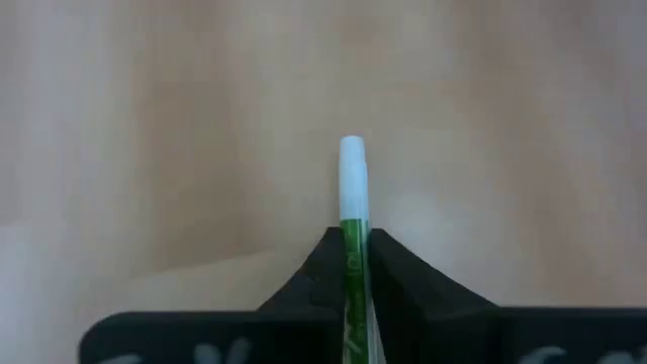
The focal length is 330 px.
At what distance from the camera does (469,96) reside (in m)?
0.133

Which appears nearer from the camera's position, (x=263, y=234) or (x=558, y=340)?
(x=558, y=340)

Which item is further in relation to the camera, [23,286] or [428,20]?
[428,20]

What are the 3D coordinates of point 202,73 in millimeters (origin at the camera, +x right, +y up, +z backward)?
(-50, 45, -132)

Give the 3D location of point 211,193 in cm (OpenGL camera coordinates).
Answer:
(-4.1, -0.4, -11.9)

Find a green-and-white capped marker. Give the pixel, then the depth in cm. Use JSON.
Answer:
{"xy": [352, 218], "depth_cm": 10.0}

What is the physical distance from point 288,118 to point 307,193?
0.102ft

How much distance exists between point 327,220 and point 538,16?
0.435 feet

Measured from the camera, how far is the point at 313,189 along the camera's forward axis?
120 mm

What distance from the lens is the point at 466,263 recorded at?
0.115 metres

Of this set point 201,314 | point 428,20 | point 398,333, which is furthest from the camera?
point 428,20

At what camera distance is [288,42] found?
5.41 inches

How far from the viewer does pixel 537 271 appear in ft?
0.376

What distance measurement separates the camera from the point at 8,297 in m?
0.107

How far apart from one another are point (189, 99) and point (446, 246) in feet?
0.368

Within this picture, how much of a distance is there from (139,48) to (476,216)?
0.150 metres

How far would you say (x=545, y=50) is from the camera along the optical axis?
14.1cm

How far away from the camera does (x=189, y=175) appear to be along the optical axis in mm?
121
